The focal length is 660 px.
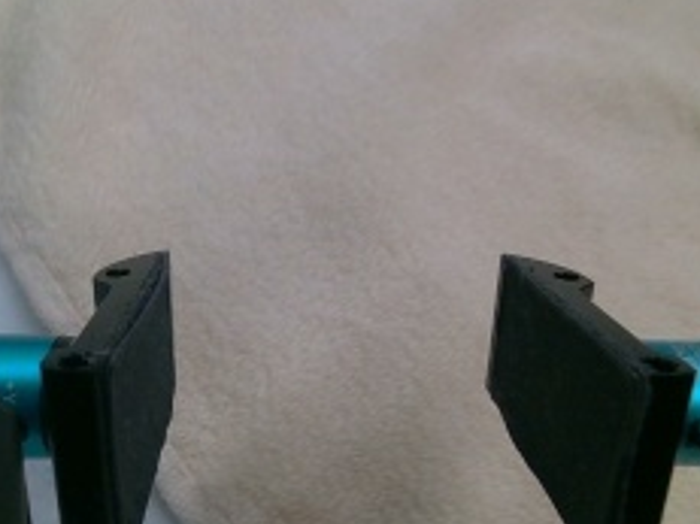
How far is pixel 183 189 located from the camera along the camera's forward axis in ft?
0.499

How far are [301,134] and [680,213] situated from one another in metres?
0.101

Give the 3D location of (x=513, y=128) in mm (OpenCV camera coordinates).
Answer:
(44, -36, 186)

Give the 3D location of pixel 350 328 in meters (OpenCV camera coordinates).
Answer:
(0.000, 0.015, 0.144)

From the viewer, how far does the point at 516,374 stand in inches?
3.74

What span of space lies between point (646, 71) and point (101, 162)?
0.163 metres

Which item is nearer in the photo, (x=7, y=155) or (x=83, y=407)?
(x=83, y=407)

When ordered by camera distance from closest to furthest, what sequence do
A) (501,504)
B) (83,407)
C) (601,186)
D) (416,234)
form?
(83,407), (501,504), (416,234), (601,186)

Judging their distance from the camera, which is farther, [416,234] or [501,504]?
[416,234]

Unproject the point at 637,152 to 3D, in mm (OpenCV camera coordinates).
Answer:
(78, -30, 192)

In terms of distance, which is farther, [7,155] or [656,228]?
[656,228]

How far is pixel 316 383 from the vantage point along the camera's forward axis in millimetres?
136

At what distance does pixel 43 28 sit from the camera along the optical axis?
0.167 m

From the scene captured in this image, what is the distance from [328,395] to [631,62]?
0.146 metres

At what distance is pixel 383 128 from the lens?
0.575 feet

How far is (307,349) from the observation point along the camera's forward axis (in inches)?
5.49

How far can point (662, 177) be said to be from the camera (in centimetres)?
18.9

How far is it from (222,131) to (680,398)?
0.400 ft

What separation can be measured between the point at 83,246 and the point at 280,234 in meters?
0.044

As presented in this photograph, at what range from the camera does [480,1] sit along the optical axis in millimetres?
210

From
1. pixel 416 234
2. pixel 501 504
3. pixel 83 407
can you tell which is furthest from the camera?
pixel 416 234

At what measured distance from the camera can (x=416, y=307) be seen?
0.151 meters

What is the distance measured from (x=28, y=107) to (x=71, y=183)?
0.025m
